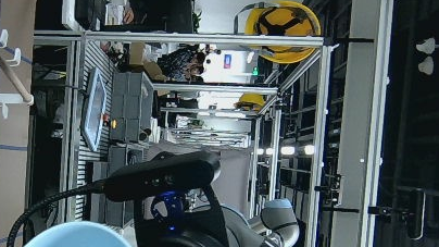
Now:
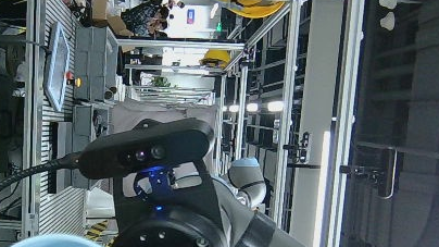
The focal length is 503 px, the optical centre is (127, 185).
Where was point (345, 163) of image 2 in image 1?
[373, 204]
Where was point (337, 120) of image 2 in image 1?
[365, 161]
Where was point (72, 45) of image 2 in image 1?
[109, 89]
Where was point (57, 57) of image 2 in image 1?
[94, 100]
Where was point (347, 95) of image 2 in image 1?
[374, 137]
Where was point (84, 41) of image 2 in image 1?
[120, 86]
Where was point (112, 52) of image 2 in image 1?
[147, 96]
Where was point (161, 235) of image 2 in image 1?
out of view
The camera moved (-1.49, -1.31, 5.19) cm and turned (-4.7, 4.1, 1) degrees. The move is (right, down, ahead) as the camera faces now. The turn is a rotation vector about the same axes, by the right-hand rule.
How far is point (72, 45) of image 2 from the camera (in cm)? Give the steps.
In image 1: (109, 89)
Lens distortion: small
Without the rotation = (109, 89) rotated by (4.7, -4.1, -1) degrees = (70, 45)
Shift in x = 70 − 72 = -2 px, too small to triangulate
Estimated depth ≈ 232.4 cm
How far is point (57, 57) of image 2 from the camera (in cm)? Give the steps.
In image 1: (94, 100)
Lens distortion: small
Without the rotation = (94, 100) rotated by (4.7, -4.1, -1) degrees = (55, 57)
Shift in x = 55 − 57 = -2 px, too small to triangulate
Estimated depth ≈ 194.0 cm
